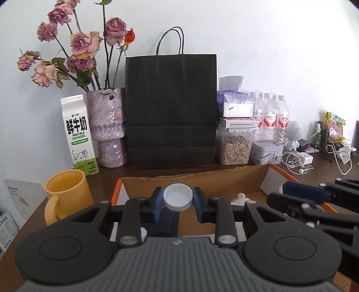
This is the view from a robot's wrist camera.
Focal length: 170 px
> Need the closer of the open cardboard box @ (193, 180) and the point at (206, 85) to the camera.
open cardboard box @ (193, 180)
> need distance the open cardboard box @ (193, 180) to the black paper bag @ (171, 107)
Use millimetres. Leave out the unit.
221
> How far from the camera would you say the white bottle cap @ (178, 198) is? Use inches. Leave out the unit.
5.3
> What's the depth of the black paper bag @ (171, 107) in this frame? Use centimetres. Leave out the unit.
45.1
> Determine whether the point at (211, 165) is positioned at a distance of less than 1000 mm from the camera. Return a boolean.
true
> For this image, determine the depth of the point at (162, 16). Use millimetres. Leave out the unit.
437
